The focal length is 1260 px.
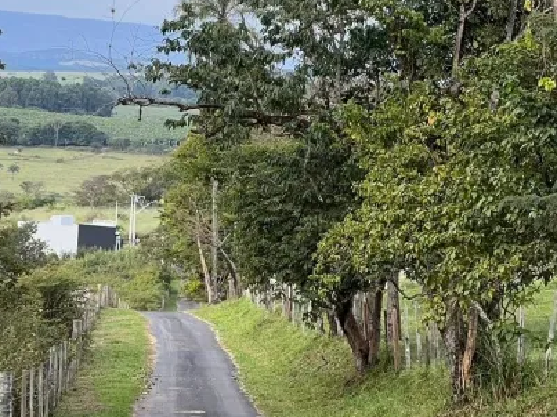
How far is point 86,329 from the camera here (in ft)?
152

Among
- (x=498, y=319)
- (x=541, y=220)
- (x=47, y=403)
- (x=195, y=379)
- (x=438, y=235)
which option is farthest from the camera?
(x=195, y=379)

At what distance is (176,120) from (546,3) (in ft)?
26.7

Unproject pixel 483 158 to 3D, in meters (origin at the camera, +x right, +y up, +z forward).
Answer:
(2.82, 0.70, 17.24)

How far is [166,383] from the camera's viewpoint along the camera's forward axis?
35.0 metres

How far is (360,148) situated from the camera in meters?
24.6

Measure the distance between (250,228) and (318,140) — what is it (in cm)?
360

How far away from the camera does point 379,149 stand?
22148 millimetres

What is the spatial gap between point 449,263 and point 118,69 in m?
8.31

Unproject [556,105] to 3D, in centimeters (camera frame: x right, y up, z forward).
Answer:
(337, 125, 1515)

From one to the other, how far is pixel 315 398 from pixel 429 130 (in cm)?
1081

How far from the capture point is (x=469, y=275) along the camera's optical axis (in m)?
17.4

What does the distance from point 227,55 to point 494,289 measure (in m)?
8.44

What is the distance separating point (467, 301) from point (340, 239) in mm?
5524

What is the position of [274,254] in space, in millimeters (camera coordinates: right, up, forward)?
(-90, -1049, 28460)

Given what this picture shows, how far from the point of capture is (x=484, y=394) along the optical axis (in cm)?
2033

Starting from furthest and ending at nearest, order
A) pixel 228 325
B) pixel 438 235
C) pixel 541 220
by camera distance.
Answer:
pixel 228 325 → pixel 438 235 → pixel 541 220

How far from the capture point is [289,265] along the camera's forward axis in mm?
28293

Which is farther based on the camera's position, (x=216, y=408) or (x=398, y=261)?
(x=216, y=408)

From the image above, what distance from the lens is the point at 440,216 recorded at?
18.6 m

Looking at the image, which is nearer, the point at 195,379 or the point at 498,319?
the point at 498,319

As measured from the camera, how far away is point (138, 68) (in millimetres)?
23447

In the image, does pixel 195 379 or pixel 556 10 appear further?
pixel 195 379
